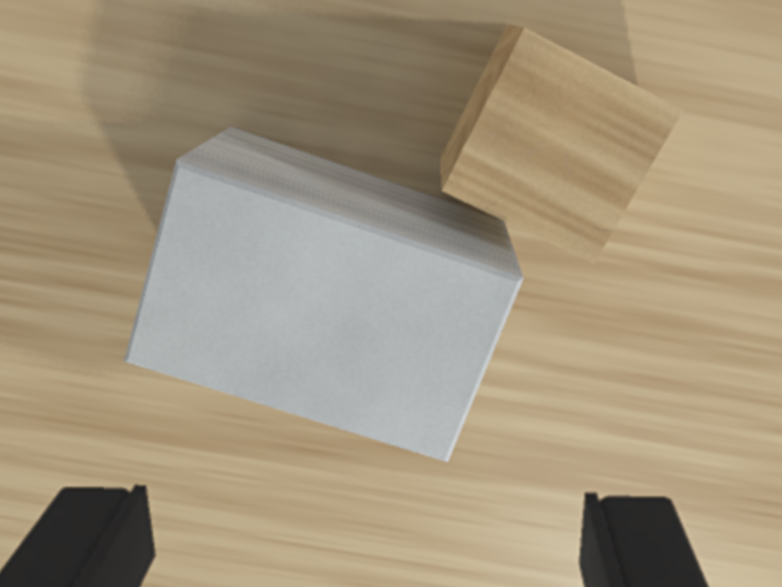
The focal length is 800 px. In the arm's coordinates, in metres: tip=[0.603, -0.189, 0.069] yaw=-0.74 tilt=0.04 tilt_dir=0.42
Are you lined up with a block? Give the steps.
Block: at (324, 292)
Going straight down, the gripper lands at: (394, 296)
Error right in the picture ≈ -0.016 m
Error up in the picture ≈ 0.001 m
Picture right, in the arm's axes = (cos(yaw), sin(yaw)) = (cos(-0.74), sin(-0.74)) = (0.738, -0.674)
Picture up, in the arm's axes = (-sin(yaw), cos(yaw)) = (0.674, 0.738)
Move = error right × picture right + error up × picture up = -0.016 × (0.738, -0.674) + 0.001 × (0.674, 0.738) = (-0.011, 0.012) m
Goal = tip + move = (0.603, -0.189) + (-0.011, 0.012) = (0.592, -0.177) m
Length of the move = √((-0.011)² + 0.012²) = 0.016 m
Lined up (within 0.02 m)? 0.016 < 0.02, so yes
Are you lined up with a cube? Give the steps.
Cube: at (554, 142)
Going straight down, the gripper lands at: (394, 296)
Error right in the picture ≈ 0.036 m
Error up in the picture ≈ 0.034 m
Picture right, in the arm's axes = (cos(yaw), sin(yaw)) = (cos(-0.74), sin(-0.74)) = (0.738, -0.674)
Picture up, in the arm's axes = (-sin(yaw), cos(yaw)) = (0.674, 0.738)
Move = error right × picture right + error up × picture up = 0.036 × (0.738, -0.674) + 0.034 × (0.674, 0.738) = (0.049, 0.001) m
Goal = tip + move = (0.603, -0.189) + (0.049, 0.001) = (0.652, -0.188) m
Length of the move = √(0.049² + 0.001²) = 0.049 m
Lined up (within 0.02 m)? 0.049 ≥ 0.02, so no
